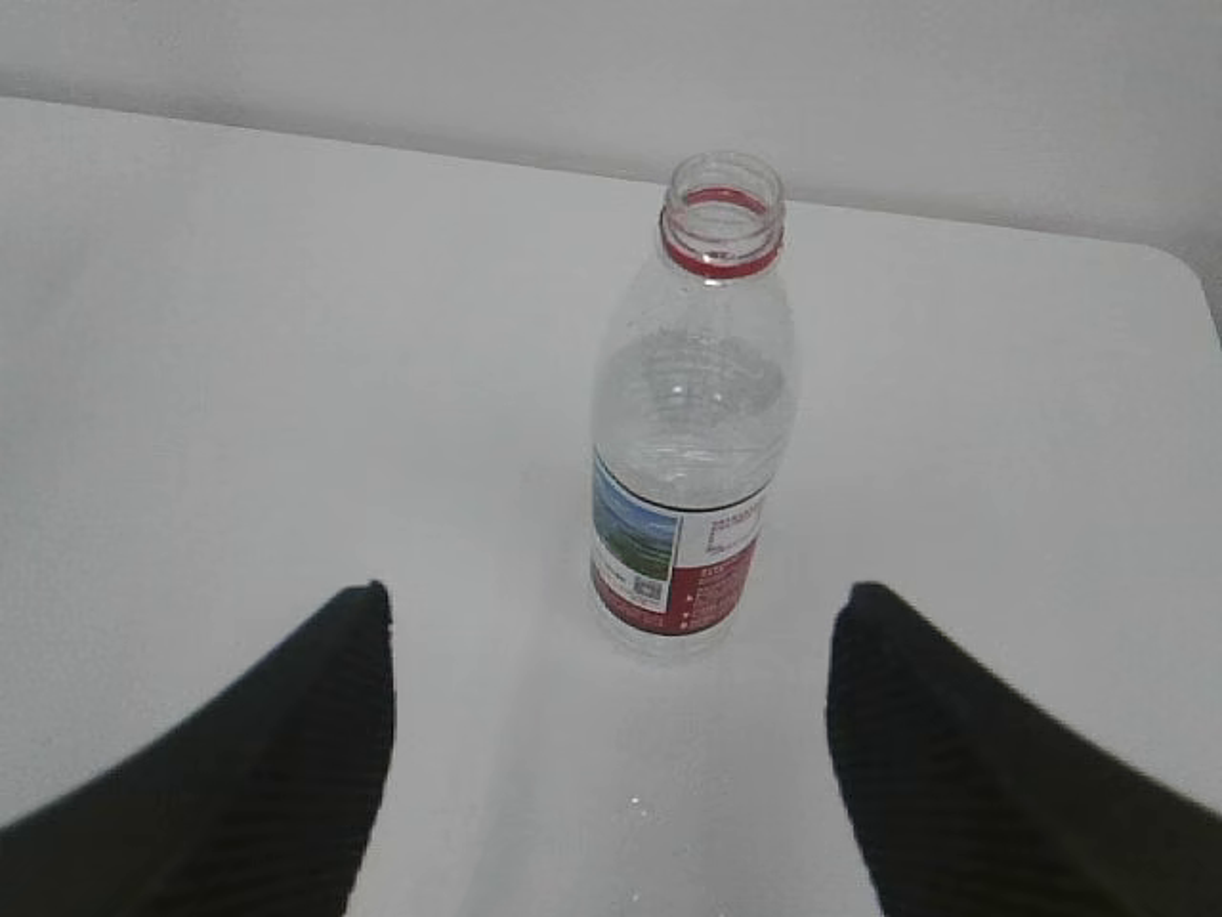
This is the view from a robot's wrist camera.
How wide do my fingers need to spread to hold the bottle? Roughly is fine. Tell me briefly.
Answer: I'd put it at 6 centimeters.
How far does the bottle lie from the point of view of this shot? Roughly is fine. Tell me briefly.
Answer: I'd say 26 centimeters.
